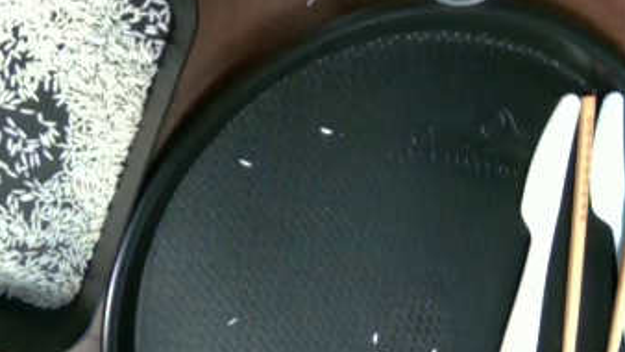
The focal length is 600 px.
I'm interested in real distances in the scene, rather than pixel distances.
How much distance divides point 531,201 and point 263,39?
179mm

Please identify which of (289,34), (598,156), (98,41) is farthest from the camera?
(598,156)

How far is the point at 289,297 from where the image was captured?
0.33m

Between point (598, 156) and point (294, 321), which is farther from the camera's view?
point (598, 156)

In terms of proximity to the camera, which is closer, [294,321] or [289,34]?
[289,34]

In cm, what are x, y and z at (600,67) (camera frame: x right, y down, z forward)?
(15.7, -5.9, 34.4)

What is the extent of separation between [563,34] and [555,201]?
9.4cm

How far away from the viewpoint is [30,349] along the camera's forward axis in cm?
26.0

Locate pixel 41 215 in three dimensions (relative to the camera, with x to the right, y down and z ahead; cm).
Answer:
(-13.2, 1.9, 28.2)

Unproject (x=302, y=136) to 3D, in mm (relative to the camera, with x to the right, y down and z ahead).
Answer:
(-6, -20, 311)

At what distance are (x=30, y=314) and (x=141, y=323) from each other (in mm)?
55

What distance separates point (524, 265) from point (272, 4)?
20.9 centimetres

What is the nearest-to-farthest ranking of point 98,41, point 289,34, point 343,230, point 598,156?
point 98,41 < point 289,34 < point 343,230 < point 598,156

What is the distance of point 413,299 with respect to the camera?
13.66 inches

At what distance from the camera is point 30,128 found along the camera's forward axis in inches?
10.78

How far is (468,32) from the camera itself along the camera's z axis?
12.74 inches

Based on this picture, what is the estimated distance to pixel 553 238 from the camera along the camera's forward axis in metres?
0.36

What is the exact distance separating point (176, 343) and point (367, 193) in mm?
129

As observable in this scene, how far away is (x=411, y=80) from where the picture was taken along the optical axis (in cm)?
32.2

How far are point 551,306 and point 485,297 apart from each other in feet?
0.15

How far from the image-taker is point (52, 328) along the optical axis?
280 millimetres

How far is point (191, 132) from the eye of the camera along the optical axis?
0.28 m

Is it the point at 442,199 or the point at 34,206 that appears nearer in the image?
the point at 34,206
